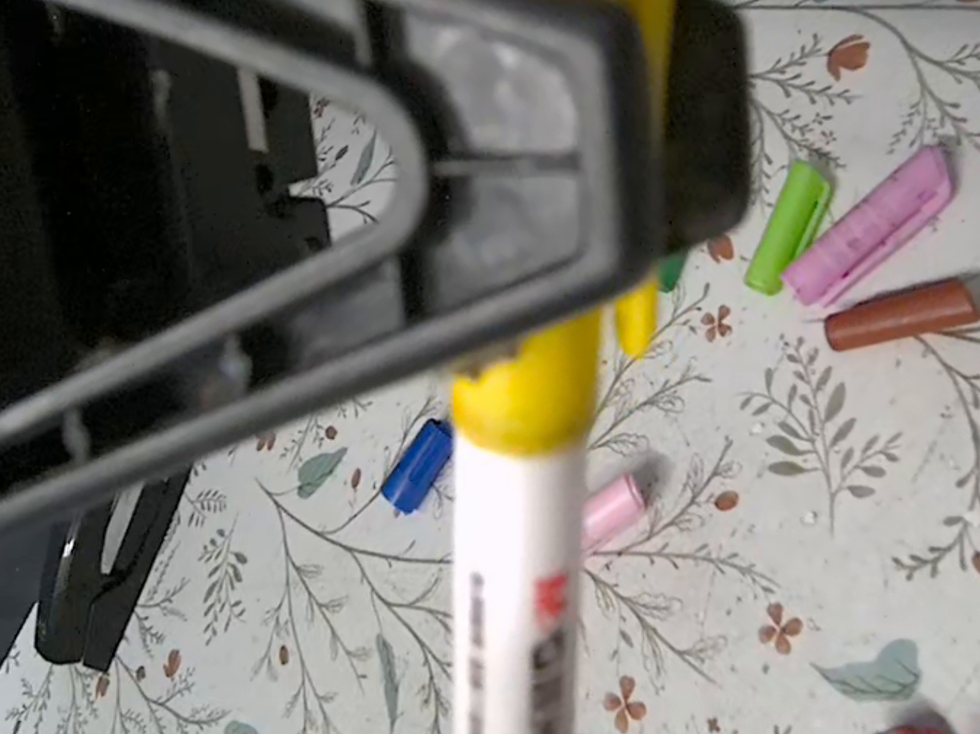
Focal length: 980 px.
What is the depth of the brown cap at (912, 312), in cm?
26.1
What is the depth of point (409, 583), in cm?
37.3
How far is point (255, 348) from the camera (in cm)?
6.8
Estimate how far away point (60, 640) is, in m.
0.471
